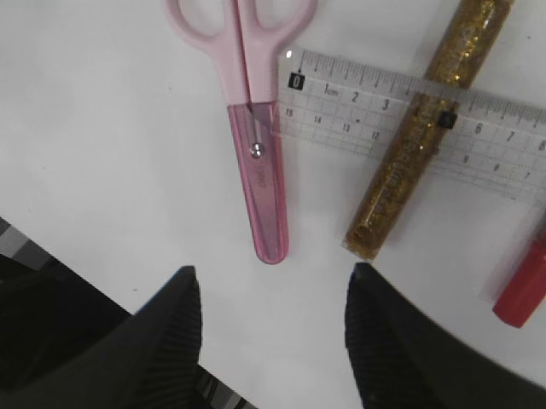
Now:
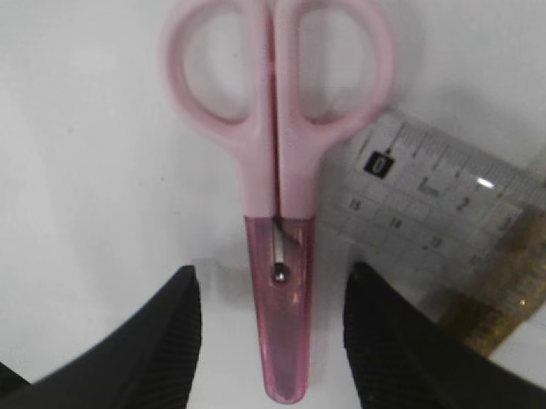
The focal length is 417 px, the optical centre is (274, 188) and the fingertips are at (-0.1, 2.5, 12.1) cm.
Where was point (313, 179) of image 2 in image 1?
[270, 69]
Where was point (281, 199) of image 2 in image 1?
[250, 88]
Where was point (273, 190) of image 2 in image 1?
[244, 81]
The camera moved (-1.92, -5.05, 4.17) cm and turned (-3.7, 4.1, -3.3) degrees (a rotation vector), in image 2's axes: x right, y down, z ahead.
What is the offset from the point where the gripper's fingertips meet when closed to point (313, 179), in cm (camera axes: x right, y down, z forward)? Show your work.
Same point in image 1: (270, 69)
Lens distortion: small
Without the rotation = (270, 69) rotated by (3.7, -4.1, 3.3) degrees = (248, 38)
Shift in y = 38 - 179 = -141 px
Pixels from centre = 38 - 188 = -150 px
Depth = (focal length · move down - pixels from centre · move ahead) / shift = (417 · (-5.05) - (-150) · 4.17) / (-141) = (-2105.85 - (-625.5)) / (-141) = -1480.35 / (-141) = 10.5 cm
Right of the camera = (x - centre x) · depth / focal length = (313 - 274) · 10.5 / 417 = 1.0 cm
Down from the camera = (y - centre y) · depth / focal length = (179 - 188) · 10.5 / 417 = -0.2 cm
From the fingertips = (right, down, depth) - fingertips = (1.0, -0.2, 10.5) - (-0.1, 2.5, 12.1) = (1.1, -2.7, -1.6) cm
Between the fingers? no
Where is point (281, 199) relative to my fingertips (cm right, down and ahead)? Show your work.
Same point in image 1: (250, 88)
Lens distortion: small
Without the rotation = (250, 88) rotated by (3.7, -4.1, 3.3) degrees = (226, 56)
Shift in y = 56 - 199 = -143 px
Pixels from centre = 56 - 188 = -132 px
Depth = (focal length · move down - pixels from centre · move ahead) / shift = (417 · (-5.05) - (-132) · 4.17) / (-143) = (-2105.85 - (-550.44)) / (-143) = -1555.41 / (-143) = 10.9 cm
Right of the camera = (x - centre x) · depth / focal length = (281 - 274) · 10.9 / 417 = 0.2 cm
Down from the camera = (y - centre y) · depth / focal length = (199 - 188) · 10.9 / 417 = 0.3 cm
From the fingertips = (right, down, depth) - fingertips = (0.2, 0.3, 10.9) - (-0.1, 2.5, 12.1) = (0.3, -2.2, -1.2) cm
Between the fingers? no
